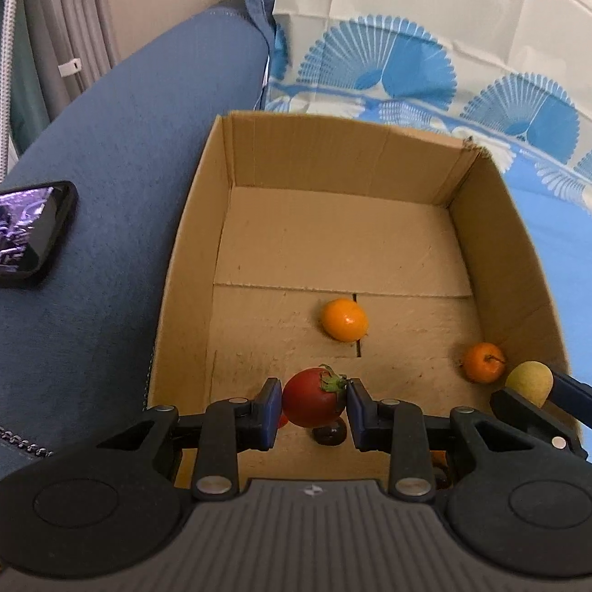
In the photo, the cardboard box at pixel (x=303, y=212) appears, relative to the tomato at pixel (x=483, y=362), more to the left.
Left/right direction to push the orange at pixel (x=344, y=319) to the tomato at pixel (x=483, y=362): right.
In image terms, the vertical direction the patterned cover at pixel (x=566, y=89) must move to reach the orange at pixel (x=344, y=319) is down.
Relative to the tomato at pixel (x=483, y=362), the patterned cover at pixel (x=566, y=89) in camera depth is farther.
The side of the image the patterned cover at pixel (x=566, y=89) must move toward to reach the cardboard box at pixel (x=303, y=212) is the left.
